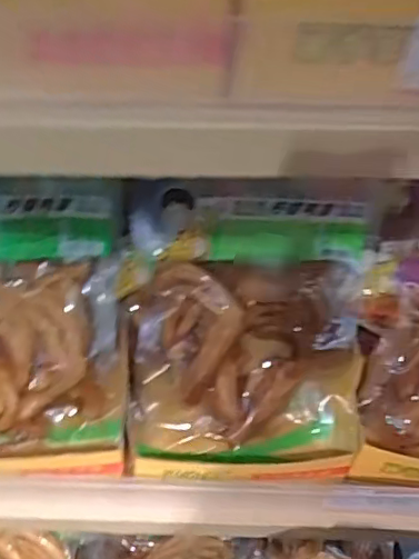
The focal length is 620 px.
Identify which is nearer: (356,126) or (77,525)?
(356,126)

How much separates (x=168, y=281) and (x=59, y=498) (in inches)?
7.65

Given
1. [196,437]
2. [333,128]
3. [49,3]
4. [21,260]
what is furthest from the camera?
[196,437]

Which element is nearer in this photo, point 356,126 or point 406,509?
point 356,126

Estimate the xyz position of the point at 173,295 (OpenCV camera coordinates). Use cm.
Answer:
(-2.9, 1.3, 49.6)

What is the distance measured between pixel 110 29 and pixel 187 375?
0.994 ft

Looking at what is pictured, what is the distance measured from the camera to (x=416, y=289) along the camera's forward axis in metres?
0.528

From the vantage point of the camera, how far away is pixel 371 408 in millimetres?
531

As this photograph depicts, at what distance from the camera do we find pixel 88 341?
0.507 metres

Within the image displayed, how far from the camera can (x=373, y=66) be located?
283 mm

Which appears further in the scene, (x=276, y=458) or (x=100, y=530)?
(x=276, y=458)

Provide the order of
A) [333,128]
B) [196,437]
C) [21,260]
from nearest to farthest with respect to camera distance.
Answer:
[333,128]
[21,260]
[196,437]

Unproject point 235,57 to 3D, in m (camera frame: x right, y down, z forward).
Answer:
(0.010, -0.089, 0.275)

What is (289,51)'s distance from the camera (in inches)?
10.87

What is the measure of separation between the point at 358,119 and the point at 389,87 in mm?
18

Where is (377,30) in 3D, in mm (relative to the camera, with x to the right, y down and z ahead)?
(65, -96, 271)

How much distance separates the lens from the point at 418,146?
11.68 inches

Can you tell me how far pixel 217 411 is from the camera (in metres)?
0.522

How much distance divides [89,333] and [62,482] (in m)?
0.123

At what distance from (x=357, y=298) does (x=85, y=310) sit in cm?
22.7

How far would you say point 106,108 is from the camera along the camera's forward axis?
28.0cm

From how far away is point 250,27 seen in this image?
10.50 inches

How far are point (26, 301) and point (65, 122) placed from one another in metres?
0.232
